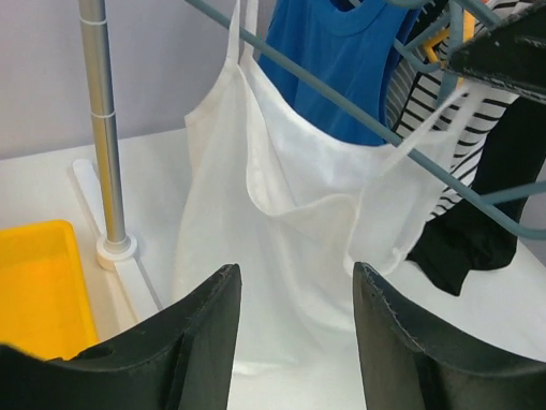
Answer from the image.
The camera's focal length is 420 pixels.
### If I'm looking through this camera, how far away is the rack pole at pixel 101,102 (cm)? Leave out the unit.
41.7

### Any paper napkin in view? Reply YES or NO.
NO

